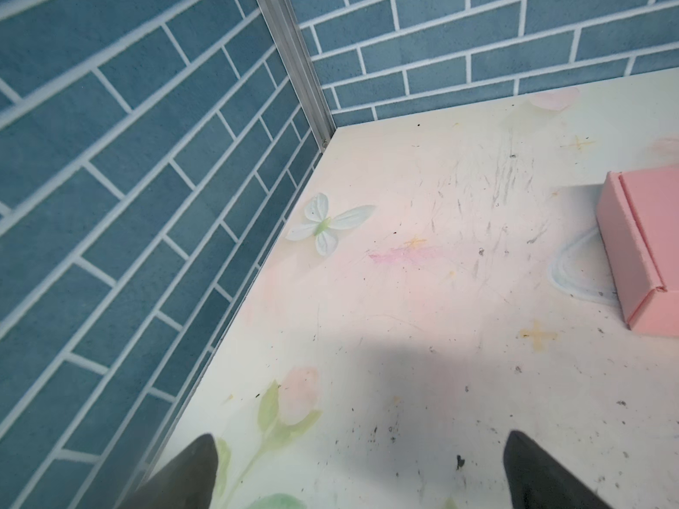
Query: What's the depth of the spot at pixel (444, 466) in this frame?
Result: 17.5 cm
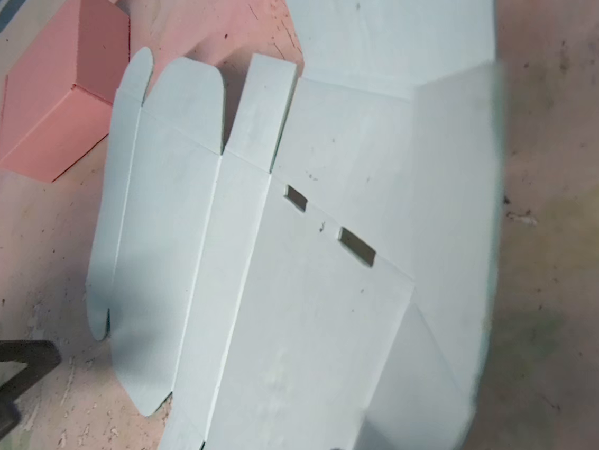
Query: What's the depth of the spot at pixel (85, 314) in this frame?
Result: 32.5 cm
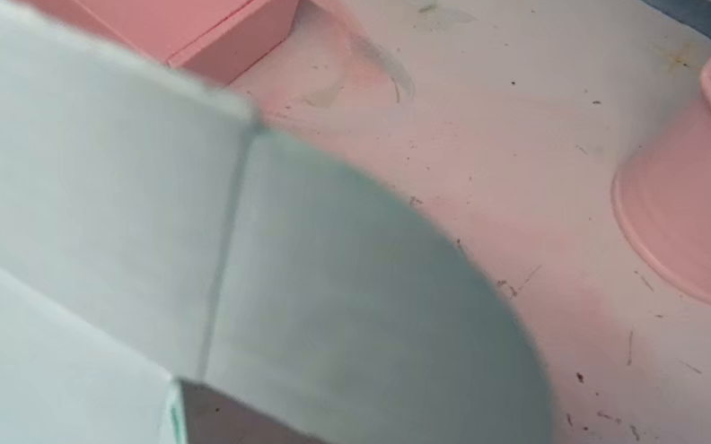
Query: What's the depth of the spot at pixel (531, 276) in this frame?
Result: 31.8 cm
